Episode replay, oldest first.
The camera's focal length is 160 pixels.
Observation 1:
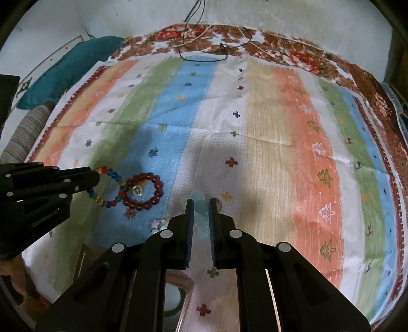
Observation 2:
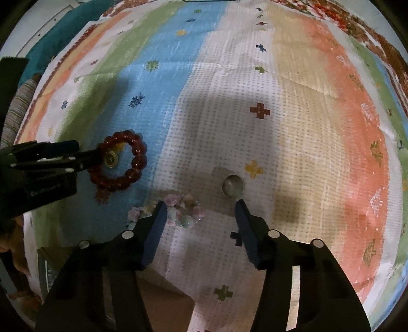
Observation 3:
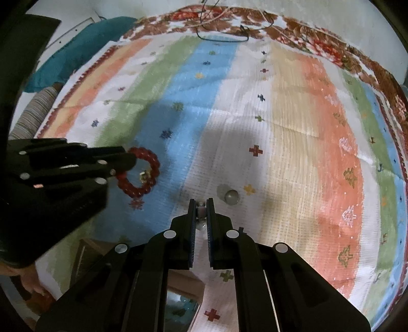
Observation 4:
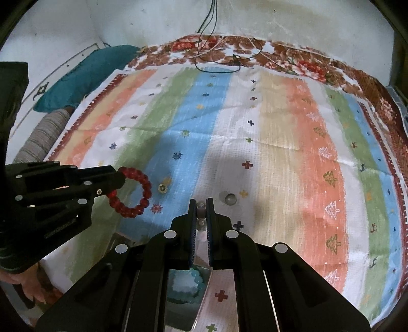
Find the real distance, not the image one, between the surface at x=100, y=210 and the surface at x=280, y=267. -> Just about 0.32 meters.
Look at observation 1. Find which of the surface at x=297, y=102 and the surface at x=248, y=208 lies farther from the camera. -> Looks like the surface at x=297, y=102.
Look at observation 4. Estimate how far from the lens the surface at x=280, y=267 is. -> 0.05 meters.
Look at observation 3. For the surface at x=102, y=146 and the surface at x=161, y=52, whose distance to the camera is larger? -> The surface at x=161, y=52 is the more distant one.
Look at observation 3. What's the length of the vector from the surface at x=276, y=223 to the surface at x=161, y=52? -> My estimate is 0.53 meters.
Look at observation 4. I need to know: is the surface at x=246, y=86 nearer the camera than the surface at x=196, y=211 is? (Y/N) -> N
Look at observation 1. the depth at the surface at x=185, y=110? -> It's roughly 0.33 meters from the lens.
